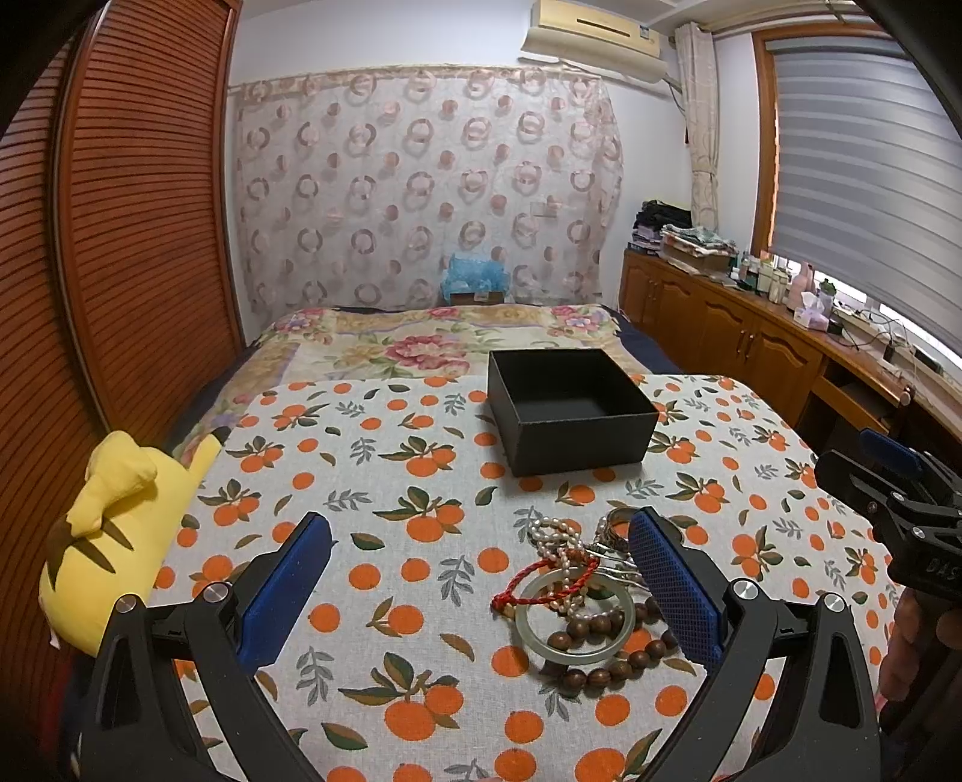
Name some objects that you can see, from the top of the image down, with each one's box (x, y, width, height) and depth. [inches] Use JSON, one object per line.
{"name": "blue plastic bag", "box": [441, 255, 68, 48], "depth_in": 81.1}
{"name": "wooden cabinet", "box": [653, 271, 50, 97], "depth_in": 68.5}
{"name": "wooden cabinet", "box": [693, 294, 63, 86], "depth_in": 54.1}
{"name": "wooden cabinet", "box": [739, 319, 84, 107], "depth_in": 43.1}
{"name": "black open box", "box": [488, 349, 171, 128], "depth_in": 15.5}
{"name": "white pearl necklace", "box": [527, 517, 60, 99], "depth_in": 9.9}
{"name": "red braided bracelet", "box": [491, 556, 108, 57], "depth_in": 8.1}

